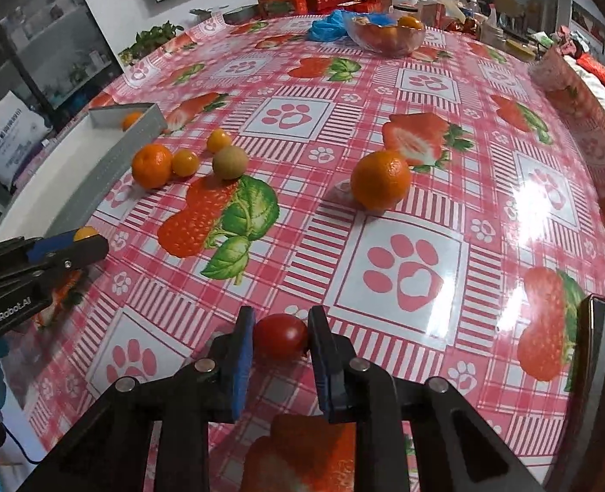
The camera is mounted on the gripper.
**Find the depth of the point at (150, 139).
A: 161.7 centimetres B: 45.8 centimetres C: 86.0 centimetres D: 24.3 centimetres**
D

**What's the distance from my viewpoint to the point at (203, 271)?
A: 25.6 centimetres B: 9.8 centimetres C: 15.8 centimetres**
C

**If you measured straight from the point at (477, 215) to the point at (468, 345) with a ruler, what would you get?
A: 1.9 centimetres B: 8.8 centimetres C: 4.1 centimetres**
B

**The point at (468, 345) and the point at (324, 225): which is further from the camera?
A: the point at (324, 225) B: the point at (468, 345)**
A

